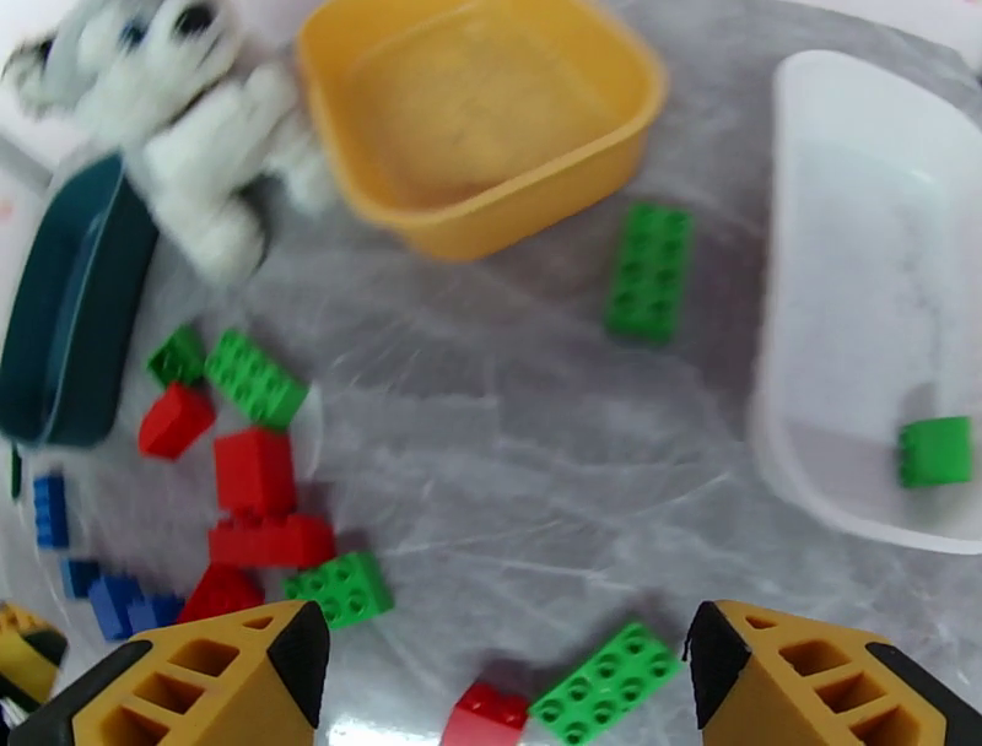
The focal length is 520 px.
(1) Approaching the green brick @ <349, 589> to sweep it over to the green lego @ <629, 669>: come at it from the right or left, in camera terms?
A) left
B) right
Solution: A) left
(2) After mirroring the image horizontally, which of the two has the larger x coordinate, the green lego @ <629, 669> or the green brick @ <349, 589>?
A) the green lego
B) the green brick
Solution: B) the green brick
